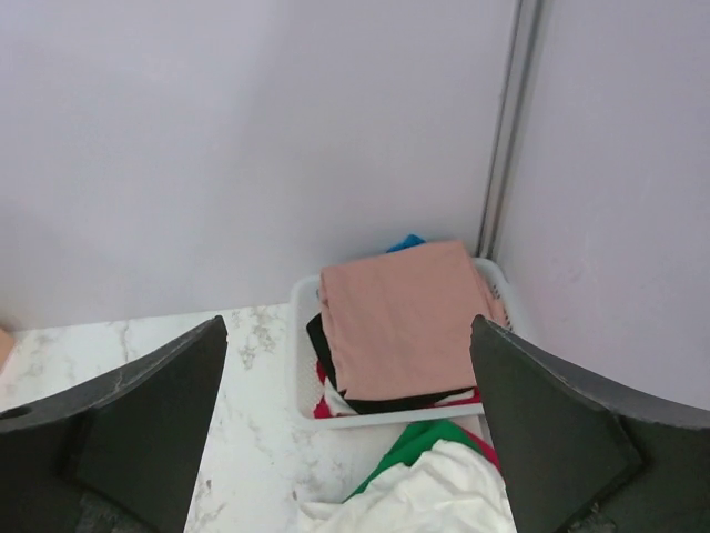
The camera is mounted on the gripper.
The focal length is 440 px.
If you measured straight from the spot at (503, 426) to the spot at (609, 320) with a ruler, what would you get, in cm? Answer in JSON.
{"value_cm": 35.5}

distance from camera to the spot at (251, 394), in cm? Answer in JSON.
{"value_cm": 71.1}

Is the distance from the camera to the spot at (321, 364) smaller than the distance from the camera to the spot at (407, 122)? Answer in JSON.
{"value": false}

